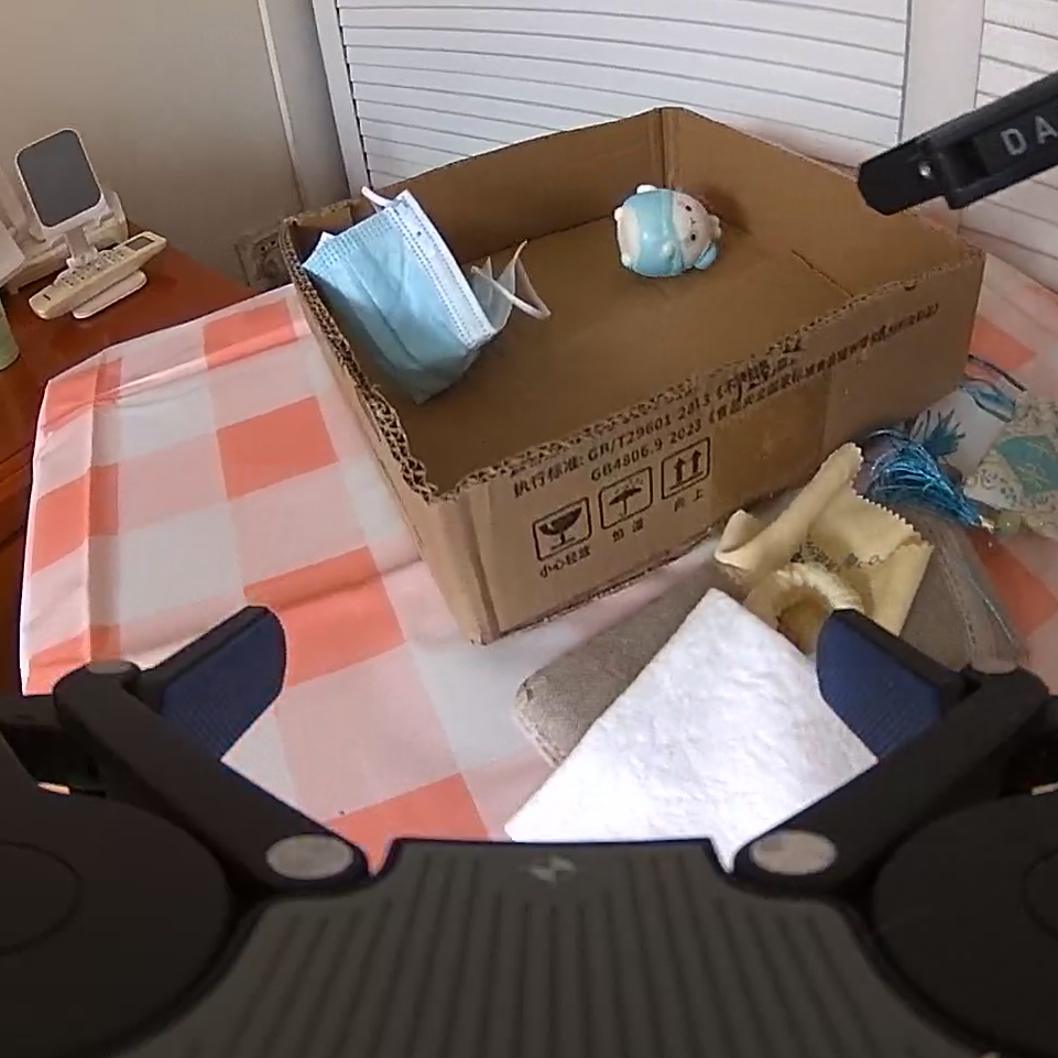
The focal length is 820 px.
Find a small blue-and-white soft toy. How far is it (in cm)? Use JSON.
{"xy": [666, 230], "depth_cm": 41.1}
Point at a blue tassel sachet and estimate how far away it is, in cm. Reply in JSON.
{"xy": [980, 465], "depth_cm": 29.3}
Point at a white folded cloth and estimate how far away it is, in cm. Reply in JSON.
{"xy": [705, 740], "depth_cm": 22.0}
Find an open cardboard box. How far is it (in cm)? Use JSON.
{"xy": [650, 454], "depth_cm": 26.3}
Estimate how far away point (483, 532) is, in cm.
24.4
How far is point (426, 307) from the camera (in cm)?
34.6
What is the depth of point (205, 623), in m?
0.297
